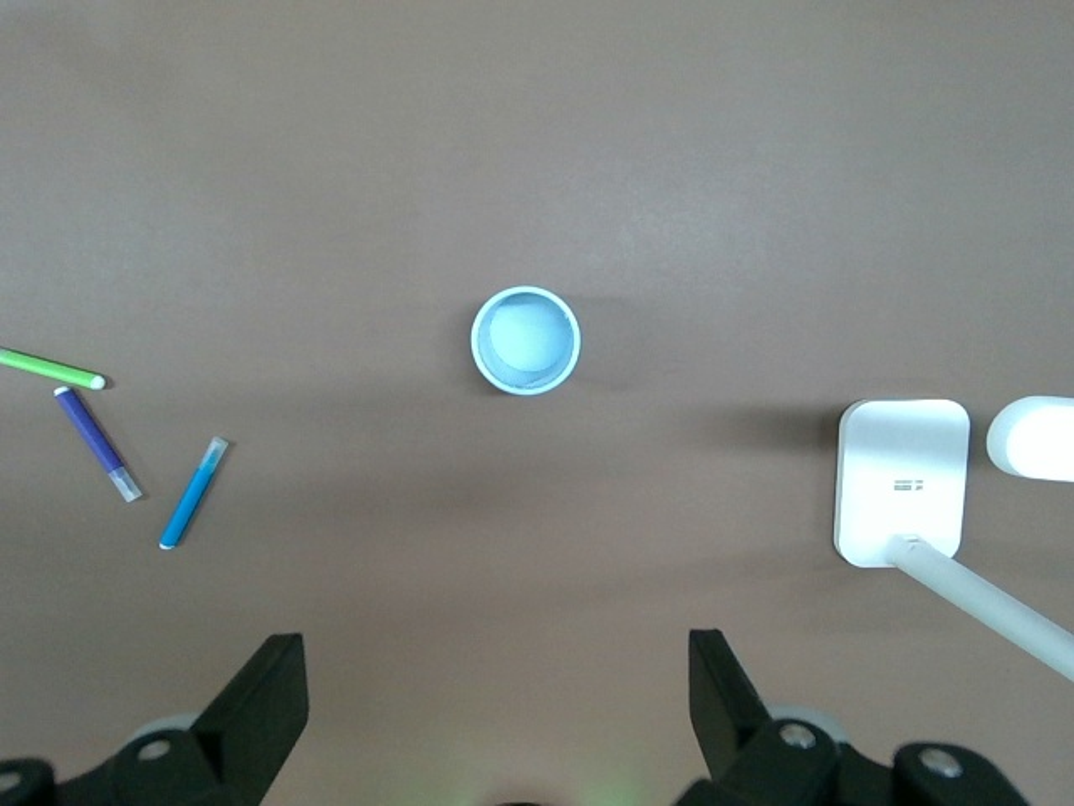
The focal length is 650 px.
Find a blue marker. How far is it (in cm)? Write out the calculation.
Pixel: (72, 403)
Opposite edges: (61, 388), (135, 498)
Size in pixels = √((135 - 61)² + (498 - 388)²) = 133 px
True size ≈ 13.1 cm
Depth = focal length · true size / size in pixels = 650 · 13.1 / 133 = 64.0 cm
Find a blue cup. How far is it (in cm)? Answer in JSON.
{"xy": [527, 334], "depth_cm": 62.2}
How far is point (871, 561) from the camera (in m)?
0.639
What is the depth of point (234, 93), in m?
0.603
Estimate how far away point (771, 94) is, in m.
0.588
